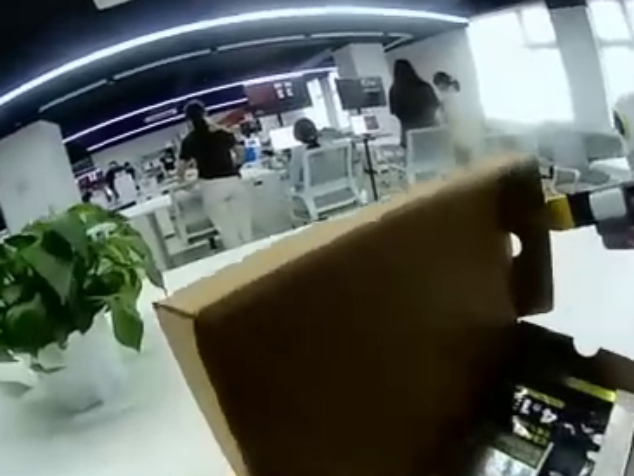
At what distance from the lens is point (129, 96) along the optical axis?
192.99 inches

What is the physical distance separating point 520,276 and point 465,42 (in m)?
5.204

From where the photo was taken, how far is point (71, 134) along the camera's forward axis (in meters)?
4.671

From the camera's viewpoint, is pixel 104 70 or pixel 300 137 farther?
pixel 104 70

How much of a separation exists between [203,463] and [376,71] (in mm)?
5868

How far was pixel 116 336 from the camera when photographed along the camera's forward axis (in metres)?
0.378

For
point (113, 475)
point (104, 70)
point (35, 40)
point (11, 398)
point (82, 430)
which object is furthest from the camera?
point (104, 70)

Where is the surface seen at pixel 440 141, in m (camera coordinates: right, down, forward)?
(1.141, -0.916, 3.147)

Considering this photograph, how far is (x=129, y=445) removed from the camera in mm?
340

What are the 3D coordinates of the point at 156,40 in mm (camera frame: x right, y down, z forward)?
(-1728, -2446, 3579)

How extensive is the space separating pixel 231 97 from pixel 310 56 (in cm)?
147.1

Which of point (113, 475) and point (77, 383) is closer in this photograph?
point (113, 475)

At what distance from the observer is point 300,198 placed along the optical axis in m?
2.797

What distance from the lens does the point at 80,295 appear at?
37.5 centimetres

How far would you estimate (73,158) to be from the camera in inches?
186.78

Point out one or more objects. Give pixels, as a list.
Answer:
- lid (355, 336)

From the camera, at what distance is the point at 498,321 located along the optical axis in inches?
9.67

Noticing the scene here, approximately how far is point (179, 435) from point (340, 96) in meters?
3.442
